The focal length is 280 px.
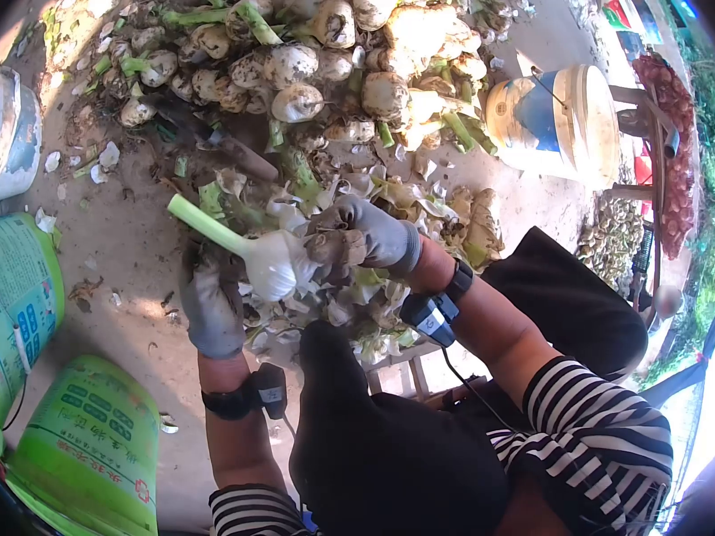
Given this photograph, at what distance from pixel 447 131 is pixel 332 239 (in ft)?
1.108

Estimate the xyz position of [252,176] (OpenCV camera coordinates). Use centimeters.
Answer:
(-15.2, -13.1, 36.0)

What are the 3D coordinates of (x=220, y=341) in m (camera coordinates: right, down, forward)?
(-0.136, 0.074, 0.242)

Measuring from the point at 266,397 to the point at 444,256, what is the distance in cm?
24.8

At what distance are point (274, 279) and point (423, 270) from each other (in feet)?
0.493

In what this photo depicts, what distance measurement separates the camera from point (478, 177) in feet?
1.789

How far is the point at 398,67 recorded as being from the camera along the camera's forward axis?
25.4 cm

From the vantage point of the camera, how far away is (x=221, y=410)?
9.83 inches

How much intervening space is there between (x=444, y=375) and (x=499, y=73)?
2.693 ft

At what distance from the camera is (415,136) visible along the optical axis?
14.85 inches

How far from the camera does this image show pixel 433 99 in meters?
0.324

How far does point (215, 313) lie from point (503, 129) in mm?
609

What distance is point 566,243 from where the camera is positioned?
2.703 feet

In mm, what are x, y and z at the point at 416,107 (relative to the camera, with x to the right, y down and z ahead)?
(83, -221, 327)

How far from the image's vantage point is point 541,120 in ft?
1.213

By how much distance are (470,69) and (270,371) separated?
1.782 feet

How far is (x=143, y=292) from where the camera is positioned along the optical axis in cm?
35.7

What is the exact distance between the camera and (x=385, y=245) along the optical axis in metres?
0.240
